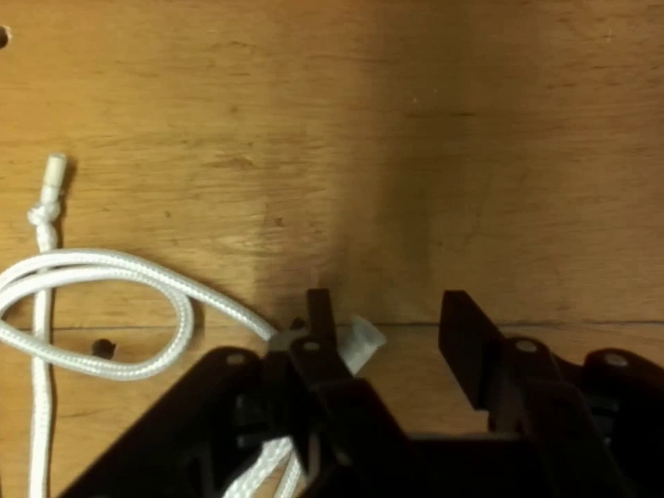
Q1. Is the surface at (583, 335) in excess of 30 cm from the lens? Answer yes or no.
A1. No.

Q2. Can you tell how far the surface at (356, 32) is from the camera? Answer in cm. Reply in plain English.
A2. The camera is separated from the surface at (356, 32) by 19.3 cm.

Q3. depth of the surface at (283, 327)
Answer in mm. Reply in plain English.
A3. The camera sees the surface at (283, 327) at a depth of 194 mm.

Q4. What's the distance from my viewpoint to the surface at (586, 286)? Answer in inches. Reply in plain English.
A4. The z-distance from the camera to the surface at (586, 286) is 7.6 in.

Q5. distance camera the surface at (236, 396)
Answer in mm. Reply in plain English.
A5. The surface at (236, 396) is at a depth of 105 mm.

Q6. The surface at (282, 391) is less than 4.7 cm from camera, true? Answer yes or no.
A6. No.

